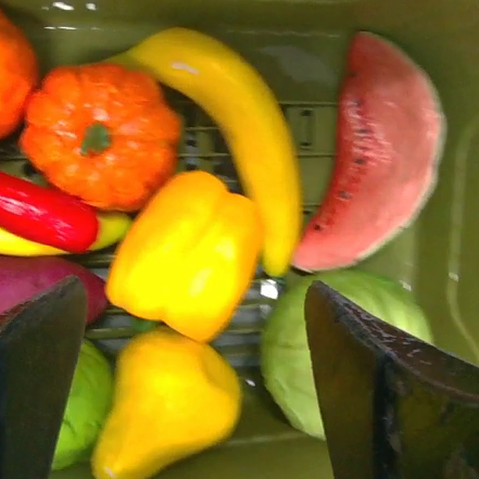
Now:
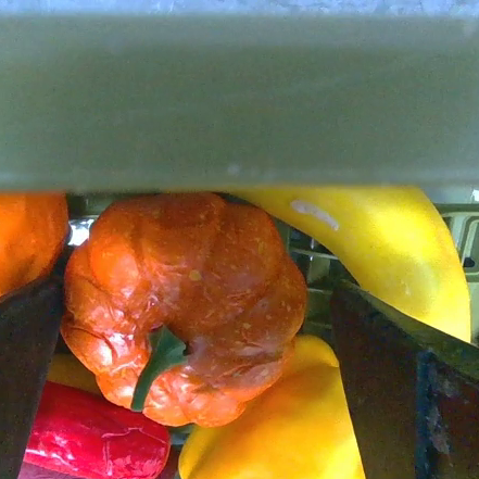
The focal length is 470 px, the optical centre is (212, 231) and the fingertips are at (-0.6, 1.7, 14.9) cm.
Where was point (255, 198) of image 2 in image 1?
[152, 62]
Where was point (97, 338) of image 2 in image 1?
[54, 132]
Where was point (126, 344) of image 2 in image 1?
[71, 138]
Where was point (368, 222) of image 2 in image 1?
[218, 71]
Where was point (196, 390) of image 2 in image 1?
[114, 165]
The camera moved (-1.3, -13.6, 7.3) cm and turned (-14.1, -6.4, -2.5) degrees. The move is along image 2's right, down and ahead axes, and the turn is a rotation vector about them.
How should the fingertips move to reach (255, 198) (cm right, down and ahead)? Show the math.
In image 1: (152, 62)
Lens distortion: small
Without the rotation = (152, 62) rotated by (14.1, 6.4, 2.5) degrees = (212, -84)
Shift in y = -84 - 198 = -282 px
Pixels from centre = -84 - 231 = -315 px
Depth = (focal length · move down - pixels from centre · move ahead) / shift = (470 · (-13.6) - (-315) · 7.3) / (-282) = (-6392 - (-2299.5)) / (-282) = -4092.5 / (-282) = 14.5 cm
Right of the camera = (x - centre x) · depth / focal length = (255 - 212) · 14.5 / 470 = 1.3 cm
Down from the camera = (y - centre y) · depth / focal length = (198 - 231) · 14.5 / 470 = -1.0 cm
From the fingertips = (right, down, depth) - fingertips = (1.3, -1.0, 14.5) - (-0.6, 1.7, 14.9) = (1.9, -2.7, -0.4) cm
Would closing now pinch that exact spot? no
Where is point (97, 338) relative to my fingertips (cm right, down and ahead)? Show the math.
In image 1: (54, 132)
Lens distortion: small
Without the rotation = (54, 132) rotated by (14.1, 6.4, 2.5) degrees = (107, 1)
Shift in y = 1 - 338 = -337 px
Pixels from centre = 1 - 231 = -230 px
Depth = (focal length · move down - pixels from centre · move ahead) / shift = (470 · (-13.6) - (-230) · 7.3) / (-337) = (-6392 - (-1679)) / (-337) = -4713 / (-337) = 14.0 cm
Right of the camera = (x - centre x) · depth / focal length = (97 - 212) · 14.0 / 470 = -3.4 cm
Down from the camera = (y - centre y) · depth / focal length = (338 - 231) · 14.0 / 470 = 3.2 cm
From the fingertips = (right, down, depth) - fingertips = (-3.4, 3.2, 14.0) - (-0.6, 1.7, 14.9) = (-2.8, 1.5, -0.9) cm
Would closing now pinch that exact spot? maybe
